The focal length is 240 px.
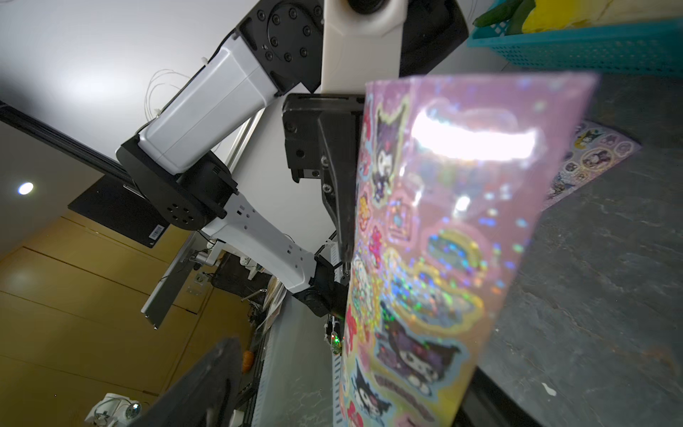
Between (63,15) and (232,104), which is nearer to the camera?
(232,104)

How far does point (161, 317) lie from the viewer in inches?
31.25

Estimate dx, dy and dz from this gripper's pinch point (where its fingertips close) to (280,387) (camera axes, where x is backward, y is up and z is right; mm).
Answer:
(-541, -385, -145)

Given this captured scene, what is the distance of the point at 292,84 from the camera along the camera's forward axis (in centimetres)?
20.5

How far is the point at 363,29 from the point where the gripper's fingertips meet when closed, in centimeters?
13.3

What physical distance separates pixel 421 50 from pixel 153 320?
0.954 m

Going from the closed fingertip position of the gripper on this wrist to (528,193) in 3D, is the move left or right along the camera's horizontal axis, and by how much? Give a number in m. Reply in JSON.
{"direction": "right", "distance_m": 0.034}

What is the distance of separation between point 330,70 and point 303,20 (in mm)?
70

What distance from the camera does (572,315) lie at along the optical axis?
237mm

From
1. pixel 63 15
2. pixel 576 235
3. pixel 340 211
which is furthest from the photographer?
pixel 63 15

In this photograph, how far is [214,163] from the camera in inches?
13.69

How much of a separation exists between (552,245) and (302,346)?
1.905 feet

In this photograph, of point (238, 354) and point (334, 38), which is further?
point (334, 38)

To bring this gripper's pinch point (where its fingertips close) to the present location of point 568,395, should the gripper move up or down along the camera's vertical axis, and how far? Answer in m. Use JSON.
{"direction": "down", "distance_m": 0.103}

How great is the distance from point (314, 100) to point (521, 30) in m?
0.438

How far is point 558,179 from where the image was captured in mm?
305

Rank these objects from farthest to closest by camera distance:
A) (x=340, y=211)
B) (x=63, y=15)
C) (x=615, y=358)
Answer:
(x=63, y=15)
(x=615, y=358)
(x=340, y=211)

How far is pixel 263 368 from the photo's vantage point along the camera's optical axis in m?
0.777

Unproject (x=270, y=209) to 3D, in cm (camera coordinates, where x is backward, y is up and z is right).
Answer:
(-76.8, 0.8, -20.6)

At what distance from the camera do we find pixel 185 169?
0.961 feet

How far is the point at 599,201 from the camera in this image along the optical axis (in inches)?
10.29

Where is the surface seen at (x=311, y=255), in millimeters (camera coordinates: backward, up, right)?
(-471, -79, -46)

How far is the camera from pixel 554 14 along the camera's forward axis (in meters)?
0.319

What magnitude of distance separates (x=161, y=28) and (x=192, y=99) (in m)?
0.461

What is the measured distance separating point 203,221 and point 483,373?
13.50 inches

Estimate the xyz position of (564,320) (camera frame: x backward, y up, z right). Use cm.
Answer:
(-24.0, -10.2, 23.2)

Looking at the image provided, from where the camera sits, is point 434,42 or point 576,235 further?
point 576,235
